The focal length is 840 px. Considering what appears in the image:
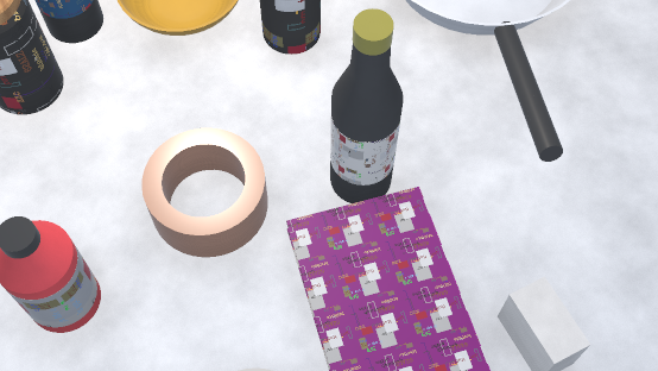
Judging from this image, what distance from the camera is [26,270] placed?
2.137 feet

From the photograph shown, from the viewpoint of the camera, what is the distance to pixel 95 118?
0.853 meters

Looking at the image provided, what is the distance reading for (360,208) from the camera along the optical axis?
78.5 cm

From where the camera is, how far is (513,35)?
84.8 centimetres

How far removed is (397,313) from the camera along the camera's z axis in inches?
28.97

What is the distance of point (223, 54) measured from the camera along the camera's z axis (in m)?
0.893

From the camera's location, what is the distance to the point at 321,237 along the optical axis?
77.1 centimetres
